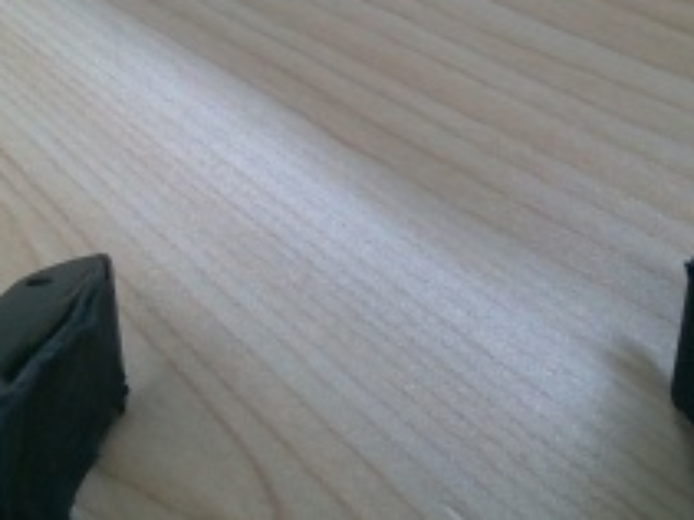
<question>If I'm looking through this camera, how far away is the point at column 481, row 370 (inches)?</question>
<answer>About 4.2 inches</answer>
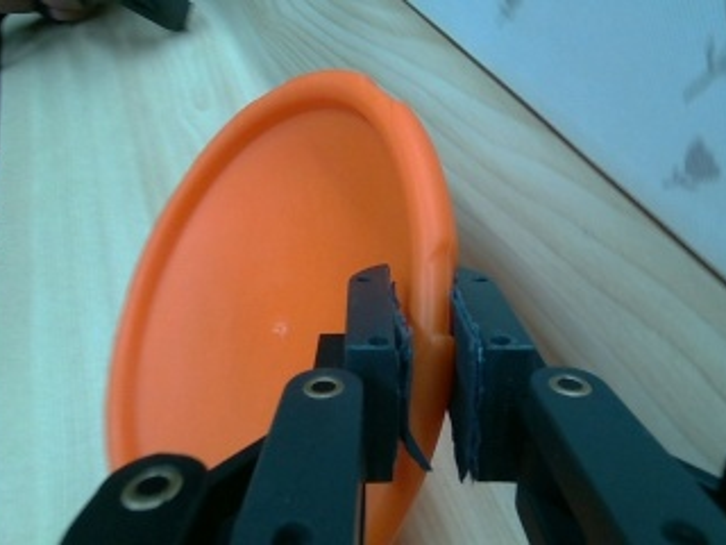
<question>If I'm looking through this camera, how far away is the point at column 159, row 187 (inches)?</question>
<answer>About 9.7 inches</answer>
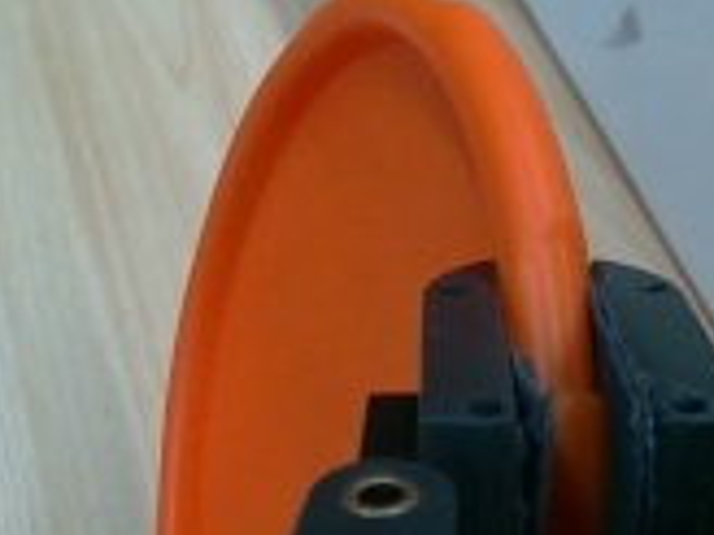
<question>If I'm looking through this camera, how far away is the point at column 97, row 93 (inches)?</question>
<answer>About 12.7 inches</answer>
